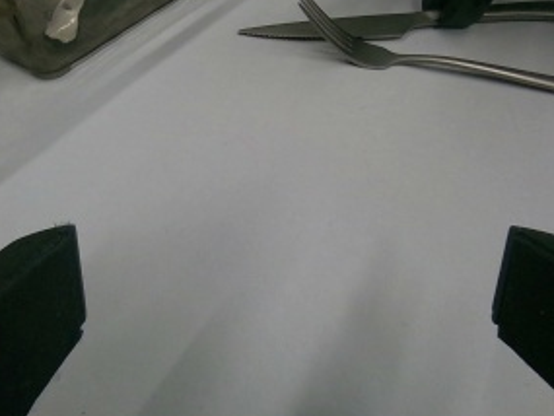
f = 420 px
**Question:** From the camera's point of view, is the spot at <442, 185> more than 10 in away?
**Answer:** nope

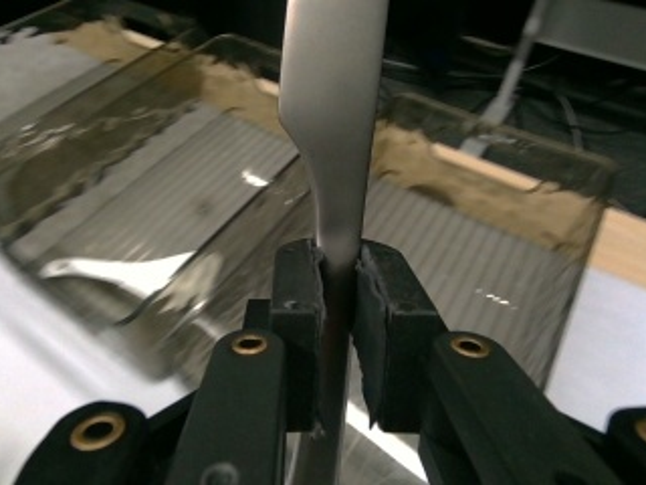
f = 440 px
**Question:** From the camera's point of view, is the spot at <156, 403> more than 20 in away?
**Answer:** nope

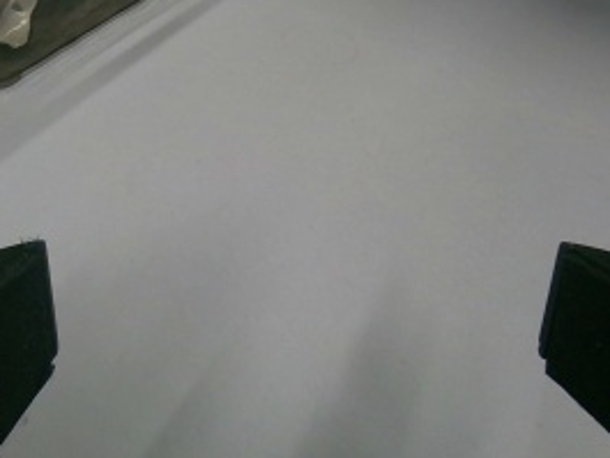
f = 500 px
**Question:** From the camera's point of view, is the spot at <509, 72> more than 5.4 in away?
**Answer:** yep

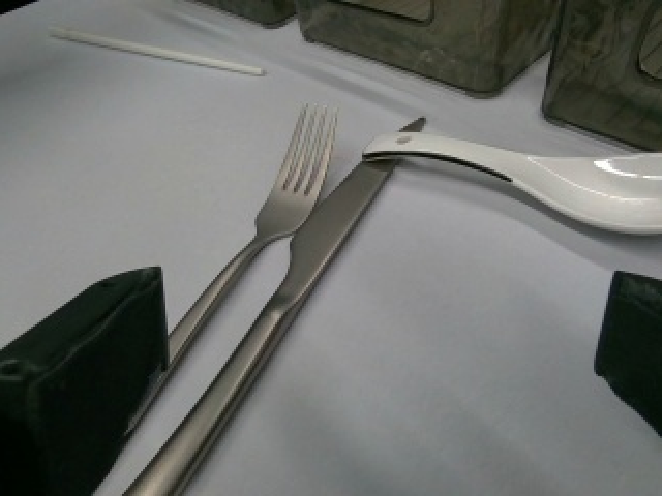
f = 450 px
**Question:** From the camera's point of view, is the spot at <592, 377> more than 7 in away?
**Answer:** nope

